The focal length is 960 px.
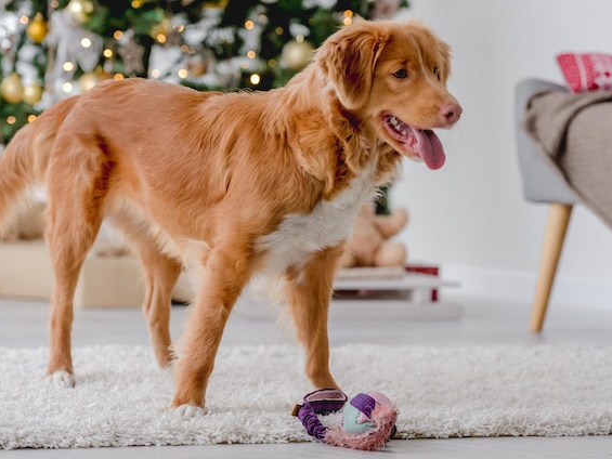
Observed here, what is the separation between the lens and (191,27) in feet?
14.8

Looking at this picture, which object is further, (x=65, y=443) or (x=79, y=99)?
(x=79, y=99)

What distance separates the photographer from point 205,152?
2.11 metres

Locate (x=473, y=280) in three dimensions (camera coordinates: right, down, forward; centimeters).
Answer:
(90, 28, 515)

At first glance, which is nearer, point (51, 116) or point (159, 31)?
point (51, 116)

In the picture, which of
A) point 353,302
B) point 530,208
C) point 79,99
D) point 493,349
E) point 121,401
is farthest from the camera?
point 530,208

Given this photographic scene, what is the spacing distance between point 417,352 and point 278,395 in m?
0.76

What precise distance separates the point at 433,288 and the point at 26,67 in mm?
2424

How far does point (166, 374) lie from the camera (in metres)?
2.40

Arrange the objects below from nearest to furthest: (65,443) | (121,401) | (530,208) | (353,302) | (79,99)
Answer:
1. (65,443)
2. (121,401)
3. (79,99)
4. (353,302)
5. (530,208)

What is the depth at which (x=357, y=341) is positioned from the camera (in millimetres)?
3210

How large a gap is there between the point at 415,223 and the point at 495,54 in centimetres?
117

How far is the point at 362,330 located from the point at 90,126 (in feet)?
5.00

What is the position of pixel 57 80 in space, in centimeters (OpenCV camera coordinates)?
(-115, -69, 444)

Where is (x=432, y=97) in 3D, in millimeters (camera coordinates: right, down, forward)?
(248, -258, 1885)

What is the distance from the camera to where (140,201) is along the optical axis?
7.56 feet

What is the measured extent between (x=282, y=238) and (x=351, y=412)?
0.40 m

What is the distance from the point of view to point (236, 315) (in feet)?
12.9

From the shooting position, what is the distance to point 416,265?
14.8 feet

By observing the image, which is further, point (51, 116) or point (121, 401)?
point (51, 116)

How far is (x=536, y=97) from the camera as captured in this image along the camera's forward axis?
11.0 feet

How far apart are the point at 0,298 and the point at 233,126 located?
8.62 feet

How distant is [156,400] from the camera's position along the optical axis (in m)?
2.06
